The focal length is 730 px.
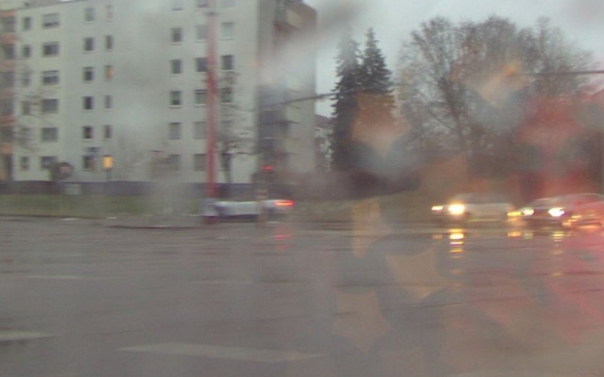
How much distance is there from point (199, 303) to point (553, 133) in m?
58.3

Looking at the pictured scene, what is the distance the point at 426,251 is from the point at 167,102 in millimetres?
52614

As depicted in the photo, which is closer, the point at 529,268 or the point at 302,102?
the point at 529,268

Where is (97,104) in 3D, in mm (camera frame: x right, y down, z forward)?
(-19636, -7802, 68354)

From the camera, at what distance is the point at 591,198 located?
212 inches

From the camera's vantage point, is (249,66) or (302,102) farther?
(302,102)

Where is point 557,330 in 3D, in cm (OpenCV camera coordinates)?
(182, 98, 543)

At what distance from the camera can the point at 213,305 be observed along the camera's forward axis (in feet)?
27.5

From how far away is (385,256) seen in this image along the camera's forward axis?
1454cm

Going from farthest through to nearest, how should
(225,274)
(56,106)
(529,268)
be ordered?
1. (56,106)
2. (225,274)
3. (529,268)

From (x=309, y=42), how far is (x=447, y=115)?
79.0 ft

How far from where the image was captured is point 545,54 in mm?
50577

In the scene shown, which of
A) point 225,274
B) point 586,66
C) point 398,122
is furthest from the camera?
point 398,122

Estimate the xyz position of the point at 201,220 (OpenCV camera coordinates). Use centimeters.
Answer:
(-503, 150, 3565)

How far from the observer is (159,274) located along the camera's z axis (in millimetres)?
10922

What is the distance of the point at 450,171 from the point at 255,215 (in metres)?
25.3

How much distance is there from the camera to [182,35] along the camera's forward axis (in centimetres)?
6460

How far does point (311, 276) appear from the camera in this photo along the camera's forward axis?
11376 millimetres

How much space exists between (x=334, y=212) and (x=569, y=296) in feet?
126

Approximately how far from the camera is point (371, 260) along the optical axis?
553 inches

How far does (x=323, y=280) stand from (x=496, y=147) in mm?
46998

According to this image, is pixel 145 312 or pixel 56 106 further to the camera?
pixel 56 106

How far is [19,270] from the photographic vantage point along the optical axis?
35.4 feet
